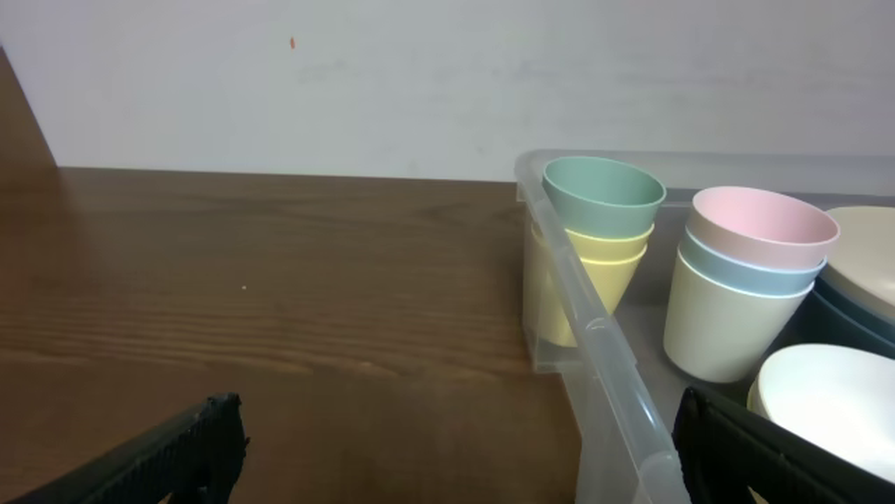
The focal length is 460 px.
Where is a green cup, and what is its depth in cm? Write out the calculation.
Location: (617, 212)
Opposite edges: (544, 188), (657, 207)
Size in pixels = sqrt((657 - 544)^2 + (207 - 188)^2) = 115 px
True size: about 6.5 cm
Distance = focal length * true size / size in pixels = 460 * 6.5 / 115 = 26.0 cm
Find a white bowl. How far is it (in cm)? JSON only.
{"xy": [825, 385], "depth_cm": 24.1}
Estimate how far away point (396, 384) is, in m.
0.31
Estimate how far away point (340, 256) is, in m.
0.45
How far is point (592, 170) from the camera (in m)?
0.31
